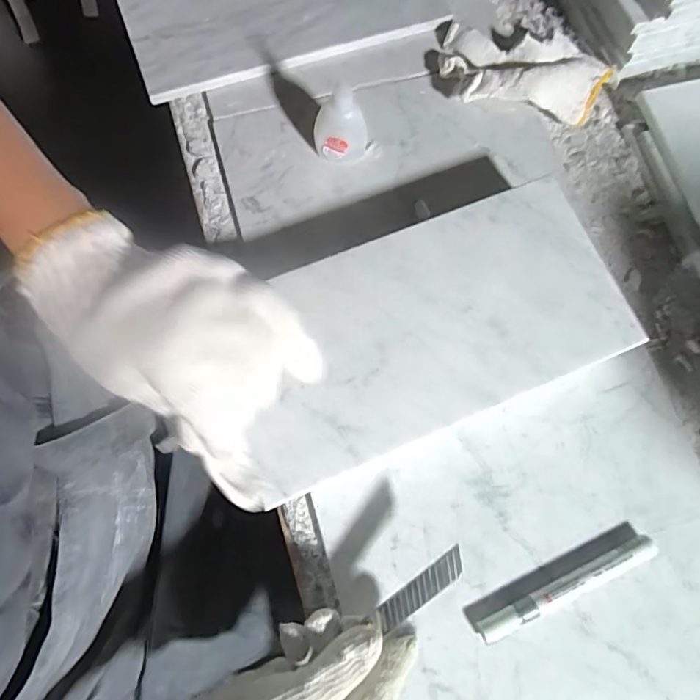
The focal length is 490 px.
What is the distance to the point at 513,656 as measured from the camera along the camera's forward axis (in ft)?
1.14

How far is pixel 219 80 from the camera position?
17.85 inches

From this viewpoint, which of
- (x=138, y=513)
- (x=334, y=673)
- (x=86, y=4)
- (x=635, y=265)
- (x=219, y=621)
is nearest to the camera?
(x=334, y=673)

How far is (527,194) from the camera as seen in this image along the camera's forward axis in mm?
387

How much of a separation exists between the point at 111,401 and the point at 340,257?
0.668 ft

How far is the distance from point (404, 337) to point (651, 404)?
226mm

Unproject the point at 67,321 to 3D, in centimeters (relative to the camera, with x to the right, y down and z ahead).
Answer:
(-14.1, -1.4, 24.2)

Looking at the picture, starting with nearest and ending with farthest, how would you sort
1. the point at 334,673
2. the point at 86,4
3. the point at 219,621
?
the point at 334,673 < the point at 219,621 < the point at 86,4

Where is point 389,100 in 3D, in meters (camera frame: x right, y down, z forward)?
(0.038, -0.238, 0.464)

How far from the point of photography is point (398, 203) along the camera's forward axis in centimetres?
43.9

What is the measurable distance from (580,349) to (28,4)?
1658 mm

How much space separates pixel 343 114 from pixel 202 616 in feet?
1.39

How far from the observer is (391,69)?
47.5cm

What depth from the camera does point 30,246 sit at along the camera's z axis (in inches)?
9.50

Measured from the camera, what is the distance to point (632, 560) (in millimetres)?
360

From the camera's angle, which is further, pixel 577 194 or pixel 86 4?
pixel 86 4

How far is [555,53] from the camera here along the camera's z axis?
472 millimetres

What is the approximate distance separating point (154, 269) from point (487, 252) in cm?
24.4

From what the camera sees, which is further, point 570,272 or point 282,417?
point 570,272

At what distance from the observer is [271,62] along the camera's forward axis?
0.46 meters

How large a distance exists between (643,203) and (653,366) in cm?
16.2

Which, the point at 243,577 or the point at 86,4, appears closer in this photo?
the point at 243,577

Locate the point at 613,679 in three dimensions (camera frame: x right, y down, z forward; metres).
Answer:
(0.189, 0.236, 0.348)
